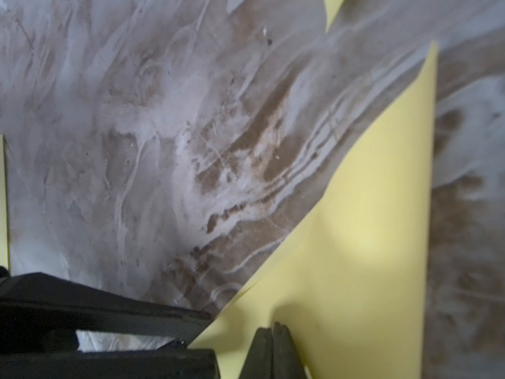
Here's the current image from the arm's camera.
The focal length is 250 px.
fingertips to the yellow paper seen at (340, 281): 3.5cm
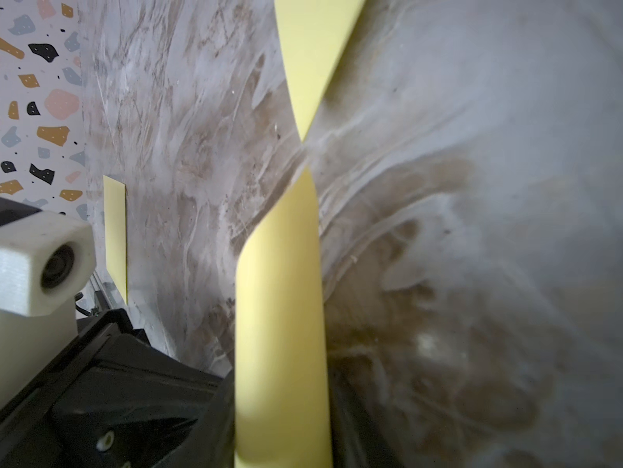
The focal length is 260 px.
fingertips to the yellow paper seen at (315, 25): 10.9cm
